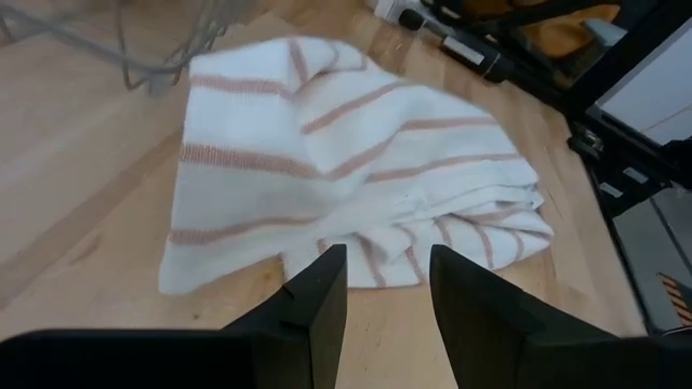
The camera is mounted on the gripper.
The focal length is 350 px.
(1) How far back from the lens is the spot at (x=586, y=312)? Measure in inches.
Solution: approx. 11.4 in
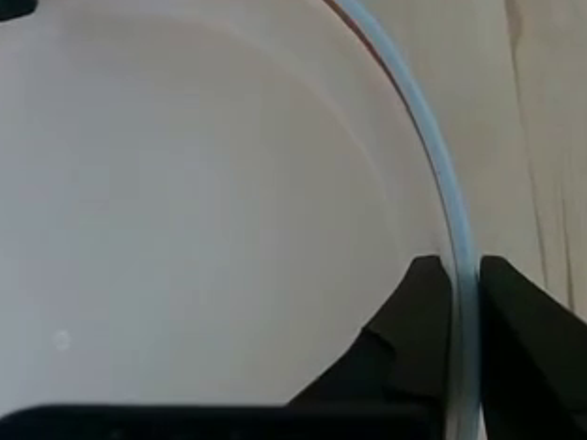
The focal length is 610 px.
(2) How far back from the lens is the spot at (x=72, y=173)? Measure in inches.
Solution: approx. 6.2 in
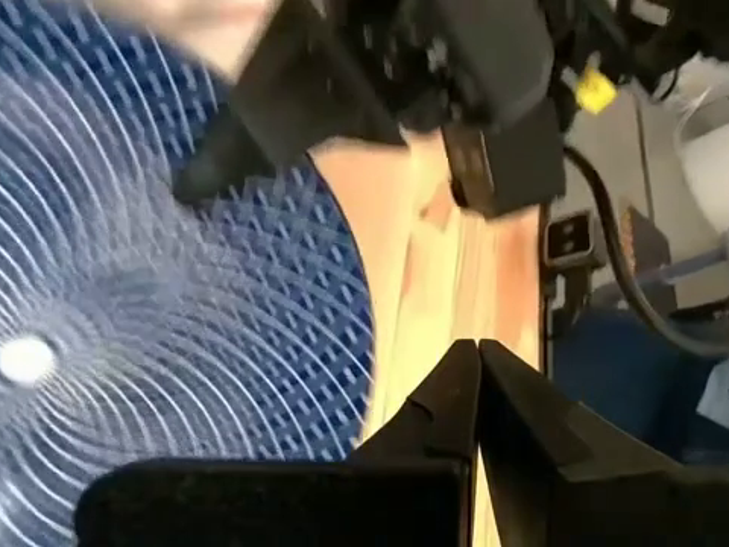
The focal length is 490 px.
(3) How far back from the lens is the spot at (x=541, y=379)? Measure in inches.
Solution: approx. 3.2 in
